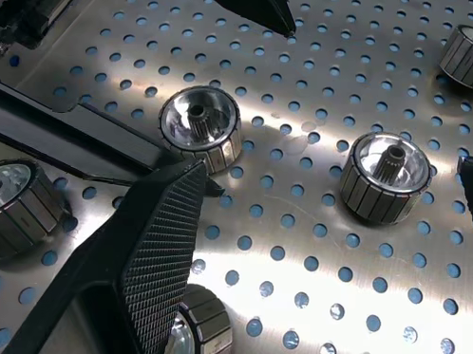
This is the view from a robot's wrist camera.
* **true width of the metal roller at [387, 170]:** 0.035 meters
